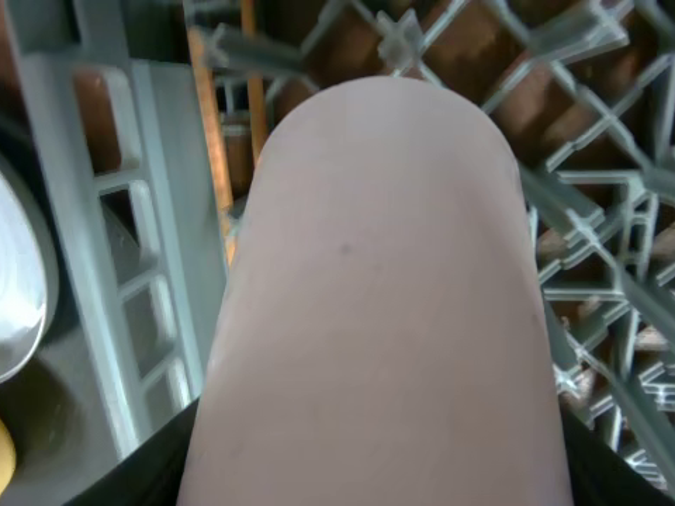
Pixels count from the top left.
Operator: The point at (290, 442) — depth (centimetres)?
Robot: 6.1 cm
Operator: How far apart are the point at (221, 86) and the point at (370, 131) in real space, point to point (centimetres)?
Robot: 14.9 cm
Operator: What depth would a depth sensor at the camera report for the point at (370, 131) (centimetres)?
Robot: 8.6 cm
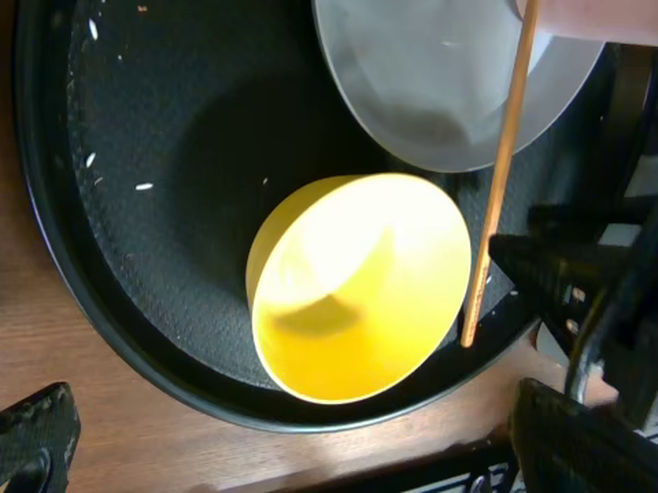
Operator: The point at (591, 106) — depth (centimetres)?
Robot: 30.6 cm
Operator: How far apart are the point at (8, 223) and the point at (244, 74) in real space, point to point (centimetres)?
Robot: 11.7 cm
Operator: What depth would a depth sensor at the camera report for the point at (244, 74) (centimetres)?
Robot: 19.5 cm
